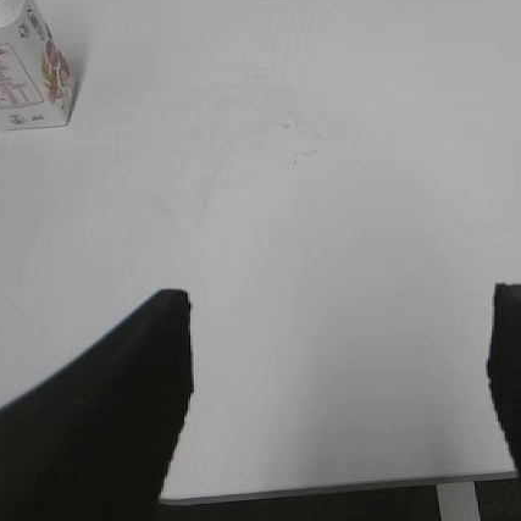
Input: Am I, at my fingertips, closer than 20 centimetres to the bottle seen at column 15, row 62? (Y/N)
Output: N
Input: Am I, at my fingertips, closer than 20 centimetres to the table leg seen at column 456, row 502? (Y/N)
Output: N
